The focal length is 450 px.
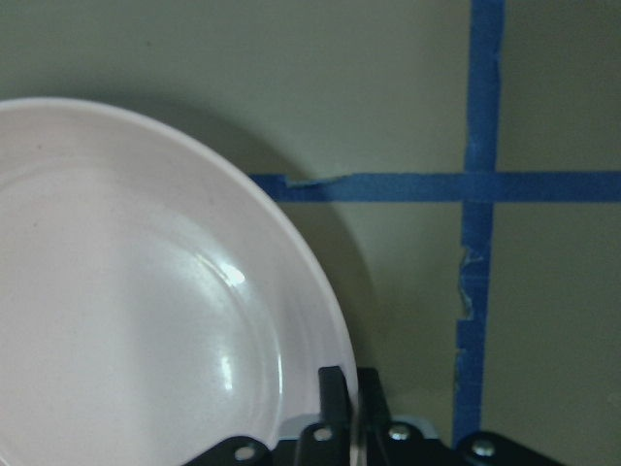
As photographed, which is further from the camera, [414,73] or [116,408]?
[116,408]

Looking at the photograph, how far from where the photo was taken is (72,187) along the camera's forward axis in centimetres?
15.4

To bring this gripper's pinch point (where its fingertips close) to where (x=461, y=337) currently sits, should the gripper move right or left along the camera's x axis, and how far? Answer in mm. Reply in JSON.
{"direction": "right", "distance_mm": 40}

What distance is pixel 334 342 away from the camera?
0.15 meters

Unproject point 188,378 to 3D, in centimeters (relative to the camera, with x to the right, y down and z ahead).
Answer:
(-4.6, 5.3, 16.8)

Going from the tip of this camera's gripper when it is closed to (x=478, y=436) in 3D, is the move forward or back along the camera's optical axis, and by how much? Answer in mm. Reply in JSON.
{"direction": "back", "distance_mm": 53}

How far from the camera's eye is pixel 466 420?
0.543 ft

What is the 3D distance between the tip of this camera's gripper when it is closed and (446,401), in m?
0.04

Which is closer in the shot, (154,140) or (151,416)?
(154,140)

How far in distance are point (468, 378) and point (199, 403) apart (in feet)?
0.33

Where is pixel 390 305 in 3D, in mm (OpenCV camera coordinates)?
(27, 25, 160)

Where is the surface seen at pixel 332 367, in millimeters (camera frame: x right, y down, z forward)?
(7, 46, 157)

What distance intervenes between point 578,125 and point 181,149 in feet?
0.41

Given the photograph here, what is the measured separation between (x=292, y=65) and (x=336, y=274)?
0.237ft

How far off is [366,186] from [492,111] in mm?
46

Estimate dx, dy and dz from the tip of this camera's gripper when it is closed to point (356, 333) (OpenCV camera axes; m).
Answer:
(0.003, -0.022, 0.004)

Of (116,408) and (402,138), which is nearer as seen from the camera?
(402,138)

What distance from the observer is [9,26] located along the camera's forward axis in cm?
15.7

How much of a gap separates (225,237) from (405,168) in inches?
2.53

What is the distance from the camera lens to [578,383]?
0.514 feet

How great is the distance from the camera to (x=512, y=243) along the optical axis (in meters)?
0.15

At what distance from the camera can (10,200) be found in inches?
6.14

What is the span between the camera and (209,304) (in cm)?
16.0

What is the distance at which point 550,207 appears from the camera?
146 millimetres

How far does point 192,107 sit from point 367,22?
0.06 m
